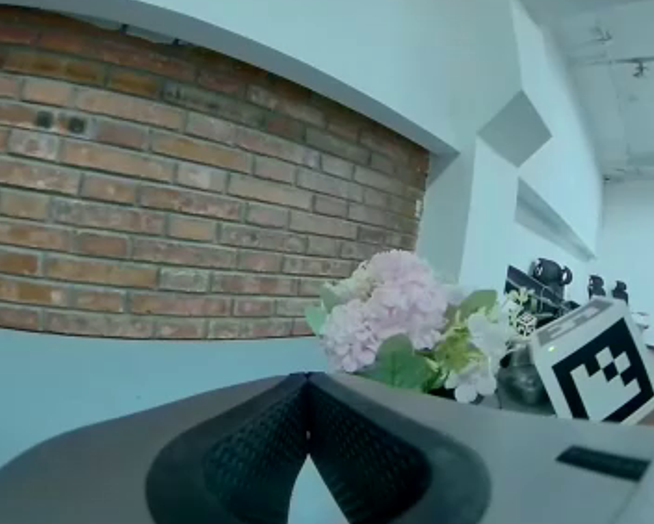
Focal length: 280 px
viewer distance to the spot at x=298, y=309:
782 millimetres
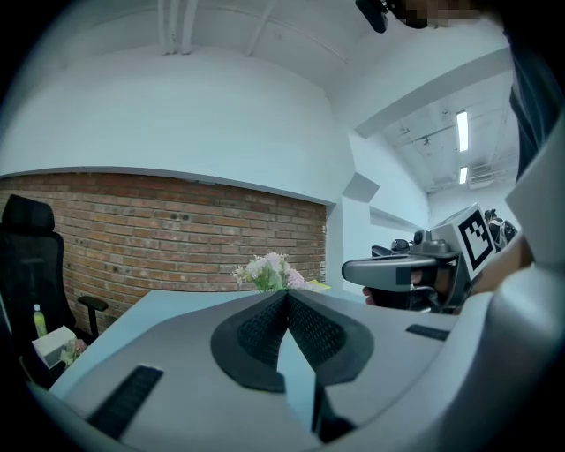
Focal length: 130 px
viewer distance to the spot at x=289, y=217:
1001 millimetres
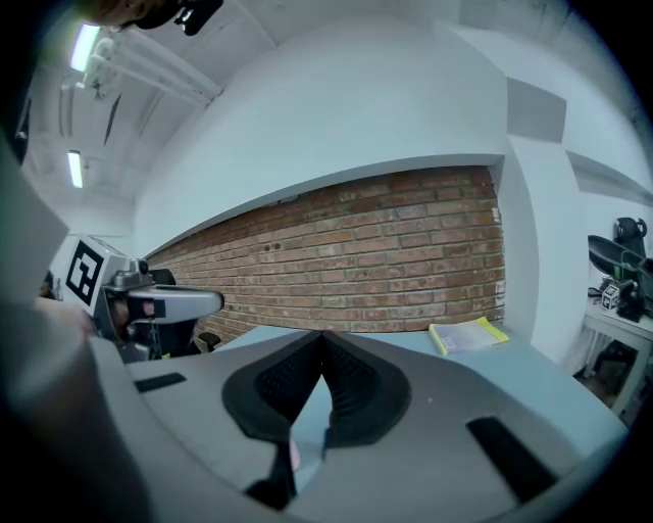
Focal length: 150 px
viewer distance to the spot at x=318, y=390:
333 millimetres
